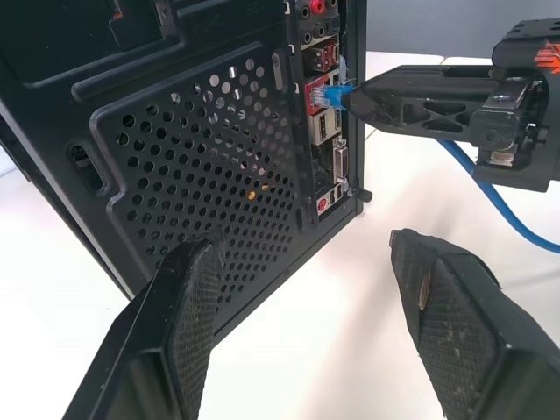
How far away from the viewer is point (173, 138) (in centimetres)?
14.9

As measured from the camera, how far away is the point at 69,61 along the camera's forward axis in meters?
0.11

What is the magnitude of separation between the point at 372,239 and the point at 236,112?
172 millimetres

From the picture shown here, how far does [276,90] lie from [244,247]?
0.09 meters

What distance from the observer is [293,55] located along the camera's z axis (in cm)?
17.8

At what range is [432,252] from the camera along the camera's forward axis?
0.08m

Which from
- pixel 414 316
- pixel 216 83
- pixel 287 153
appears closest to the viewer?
pixel 414 316

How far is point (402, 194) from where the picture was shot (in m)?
0.32

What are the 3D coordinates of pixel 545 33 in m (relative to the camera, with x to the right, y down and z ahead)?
(0.093, -0.062, 0.121)

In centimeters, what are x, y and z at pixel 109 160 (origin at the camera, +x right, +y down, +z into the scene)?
(-6.5, -1.9, 13.1)

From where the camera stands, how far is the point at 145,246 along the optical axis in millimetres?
157

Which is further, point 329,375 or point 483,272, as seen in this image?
point 329,375

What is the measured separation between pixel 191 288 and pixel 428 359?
5.6cm

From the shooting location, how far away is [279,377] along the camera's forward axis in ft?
0.69

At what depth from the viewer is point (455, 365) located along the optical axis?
68mm

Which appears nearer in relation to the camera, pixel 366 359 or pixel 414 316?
pixel 414 316

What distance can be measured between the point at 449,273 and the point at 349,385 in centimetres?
15.9

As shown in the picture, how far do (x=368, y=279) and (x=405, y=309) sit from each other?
0.560 feet

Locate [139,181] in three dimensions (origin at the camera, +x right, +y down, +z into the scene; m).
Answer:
(-0.059, -0.012, 0.145)

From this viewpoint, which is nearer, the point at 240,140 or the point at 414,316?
the point at 414,316

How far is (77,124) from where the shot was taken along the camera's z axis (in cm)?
11.9

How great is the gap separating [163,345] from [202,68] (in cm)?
12.0

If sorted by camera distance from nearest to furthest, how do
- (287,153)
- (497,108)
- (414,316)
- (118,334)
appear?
(118,334)
(414,316)
(497,108)
(287,153)
